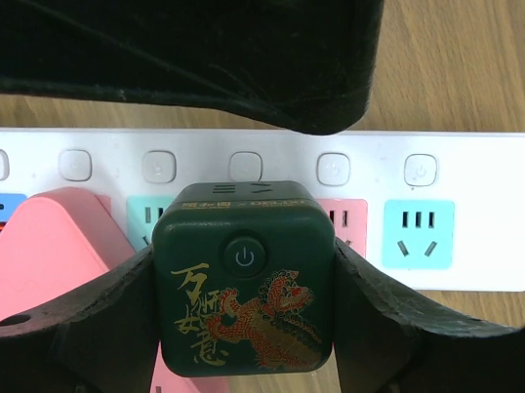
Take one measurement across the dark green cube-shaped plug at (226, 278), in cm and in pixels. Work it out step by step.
Physical span ≈ 5.3 cm
Edges: (156, 281), (331, 276)
Apparent span = √((331 - 156)² + (281 - 276)²) = 175 px
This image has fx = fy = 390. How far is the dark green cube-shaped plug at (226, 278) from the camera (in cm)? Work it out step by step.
Distance from the camera = focal length × physical span / apparent span = 390 × 5.3 / 175 = 11.8 cm
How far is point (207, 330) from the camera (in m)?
0.119
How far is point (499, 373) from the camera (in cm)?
4.4
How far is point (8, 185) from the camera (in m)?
0.186
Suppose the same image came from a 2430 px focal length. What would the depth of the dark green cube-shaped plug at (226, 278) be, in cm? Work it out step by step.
Distance from the camera = focal length × physical span / apparent span = 2430 × 5.3 / 175 = 73.6 cm
